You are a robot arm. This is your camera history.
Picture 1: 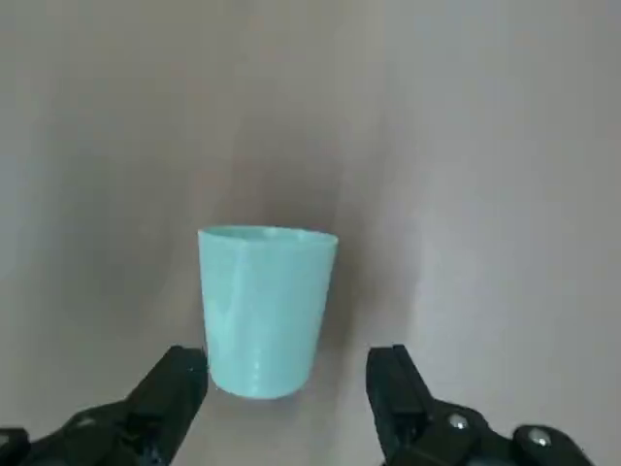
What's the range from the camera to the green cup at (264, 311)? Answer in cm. 18.0 centimeters
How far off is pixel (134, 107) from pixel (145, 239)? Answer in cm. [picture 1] 9.0 centimeters
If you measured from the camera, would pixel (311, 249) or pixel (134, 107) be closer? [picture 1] pixel (311, 249)
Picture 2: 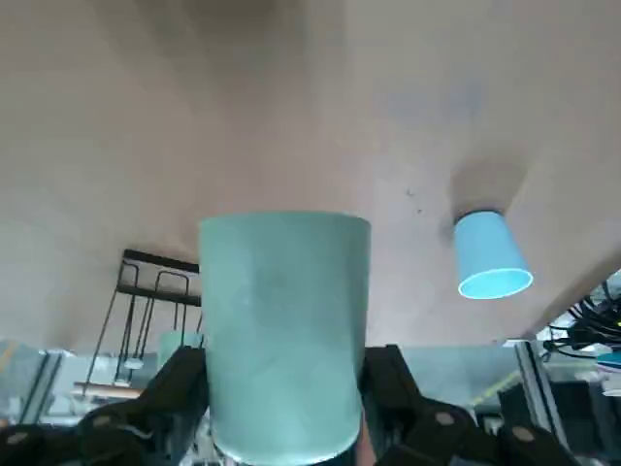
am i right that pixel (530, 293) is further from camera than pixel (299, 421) yes
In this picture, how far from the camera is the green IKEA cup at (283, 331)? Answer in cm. 10.9 centimeters
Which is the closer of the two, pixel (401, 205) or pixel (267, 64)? pixel (267, 64)
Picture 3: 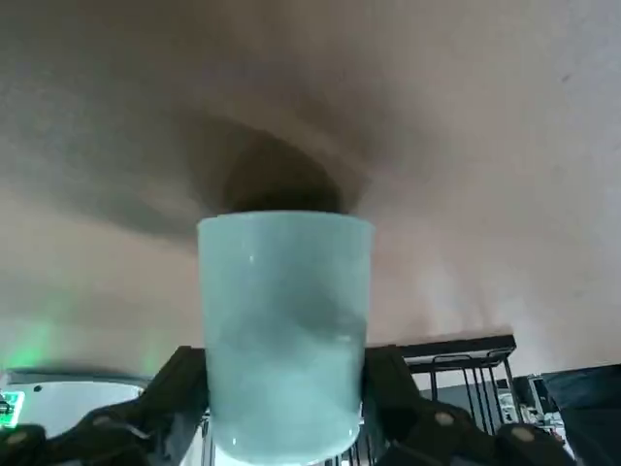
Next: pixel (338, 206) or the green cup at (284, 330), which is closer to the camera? the green cup at (284, 330)
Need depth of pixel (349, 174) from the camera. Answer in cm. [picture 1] 23.7 centimeters
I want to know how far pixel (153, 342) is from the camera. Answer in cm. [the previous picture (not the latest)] 84.9 centimeters
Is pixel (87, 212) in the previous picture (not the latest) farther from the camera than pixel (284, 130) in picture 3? yes
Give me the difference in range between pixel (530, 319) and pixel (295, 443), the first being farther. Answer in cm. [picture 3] 23.5 centimeters
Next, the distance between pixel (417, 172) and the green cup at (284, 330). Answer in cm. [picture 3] 8.1 centimeters
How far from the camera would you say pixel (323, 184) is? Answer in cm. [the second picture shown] 39.7 centimeters
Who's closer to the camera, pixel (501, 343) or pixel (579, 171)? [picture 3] pixel (579, 171)
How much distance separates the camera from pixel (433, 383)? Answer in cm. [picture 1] 22.7 centimeters
